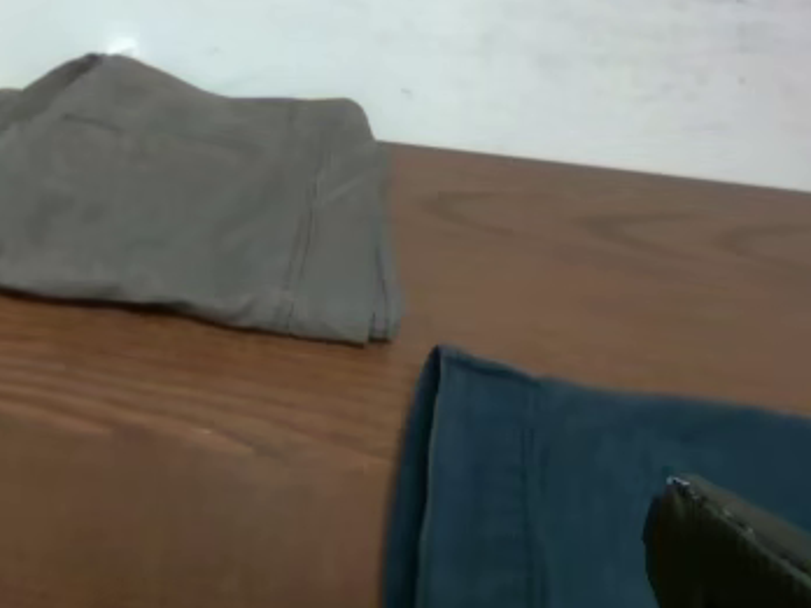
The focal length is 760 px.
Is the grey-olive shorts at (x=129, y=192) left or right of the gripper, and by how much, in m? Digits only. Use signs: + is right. -0.095
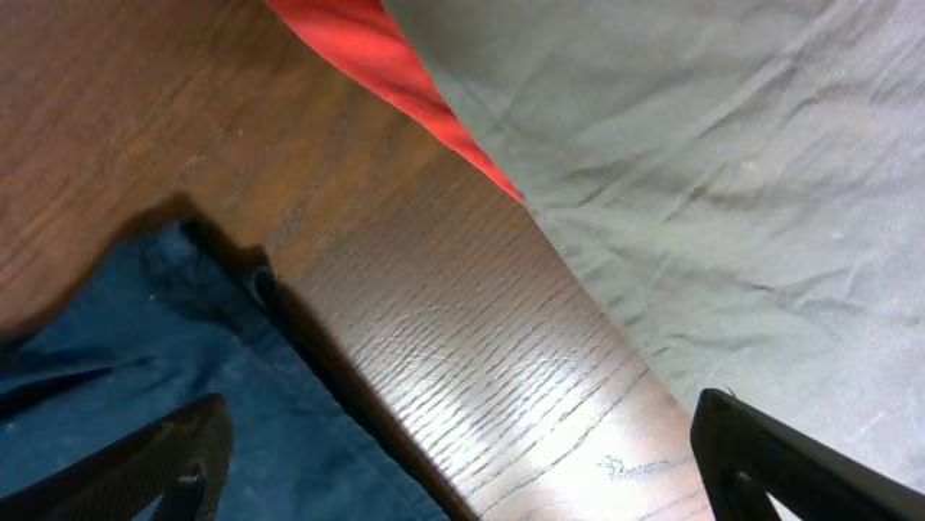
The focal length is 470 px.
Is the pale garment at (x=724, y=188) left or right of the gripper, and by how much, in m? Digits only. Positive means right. 0.115
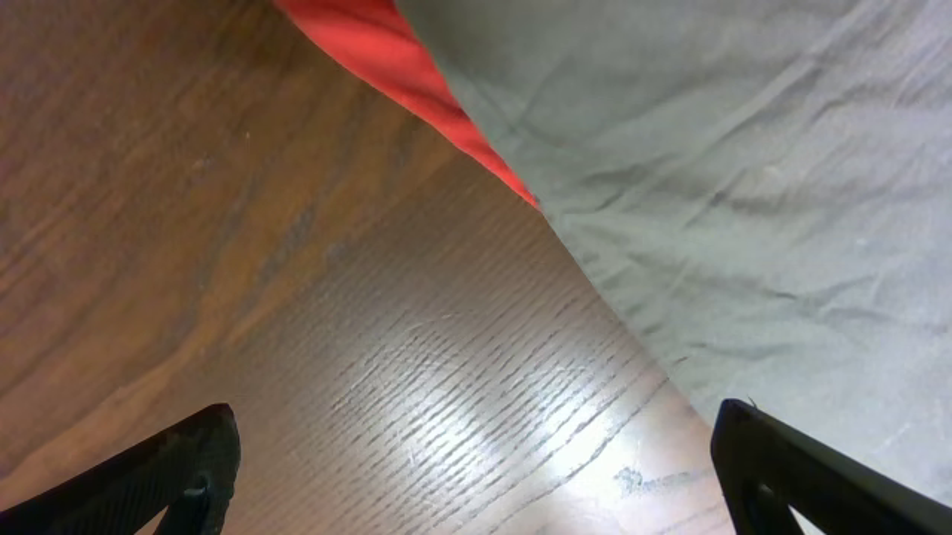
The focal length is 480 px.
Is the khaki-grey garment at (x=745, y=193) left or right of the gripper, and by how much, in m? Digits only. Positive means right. 0.115
